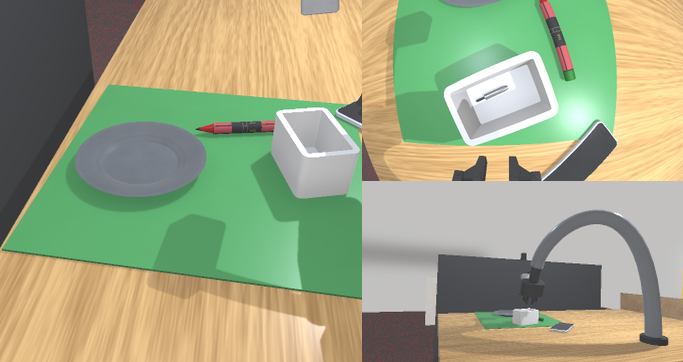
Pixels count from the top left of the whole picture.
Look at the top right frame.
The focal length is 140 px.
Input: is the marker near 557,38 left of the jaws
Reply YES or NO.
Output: NO
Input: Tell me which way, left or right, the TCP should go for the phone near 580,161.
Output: right
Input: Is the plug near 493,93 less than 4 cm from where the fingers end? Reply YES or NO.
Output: NO
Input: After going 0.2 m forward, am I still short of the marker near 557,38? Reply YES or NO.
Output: NO
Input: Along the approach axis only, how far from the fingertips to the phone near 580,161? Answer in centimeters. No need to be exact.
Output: 5 cm
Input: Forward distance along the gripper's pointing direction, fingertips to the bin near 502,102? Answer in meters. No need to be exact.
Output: 0.10 m
